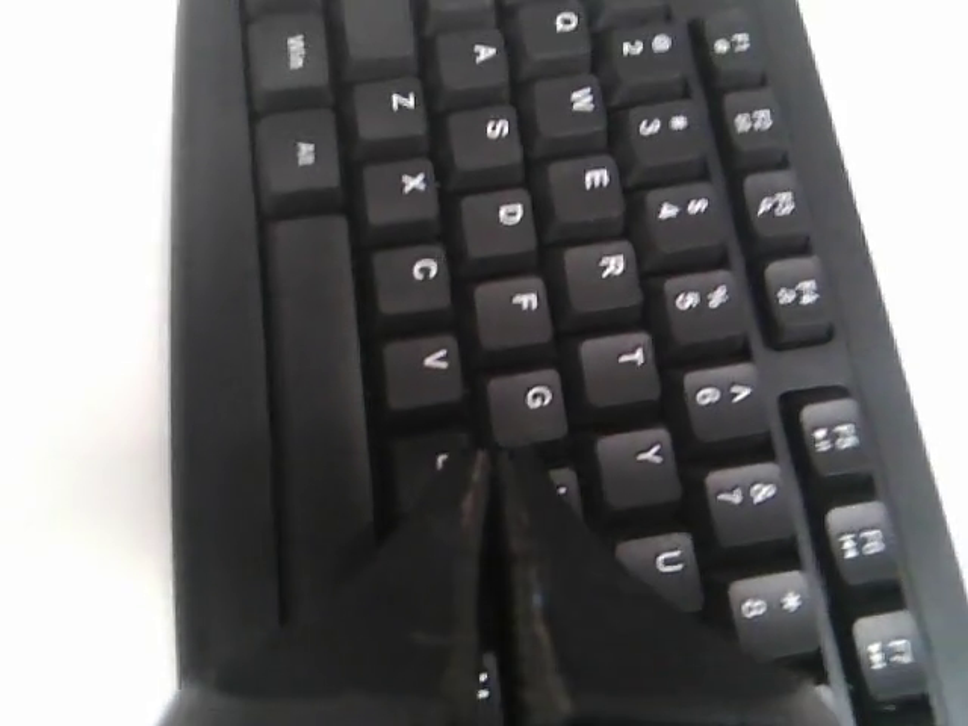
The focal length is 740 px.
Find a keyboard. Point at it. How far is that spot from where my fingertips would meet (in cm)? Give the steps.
Where the fingertips would meet: at (492, 542), depth ≈ 12.0 cm
Keyboard: at (552, 226), depth ≈ 15.4 cm
Forward = object depth − fingertip depth = 15.4 − 12.0 = 3.4 cm
Right of the fingertips ≈ 1.3 cm
Down from the fingertips ≈ -5.6 cm
Distance = √(forward² + right² + down²) = √(3.4² + 1.3² + (-5.6)²) = 6.7 cm
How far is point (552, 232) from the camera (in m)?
0.155
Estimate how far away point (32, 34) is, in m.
0.180
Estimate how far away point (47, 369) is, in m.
0.159
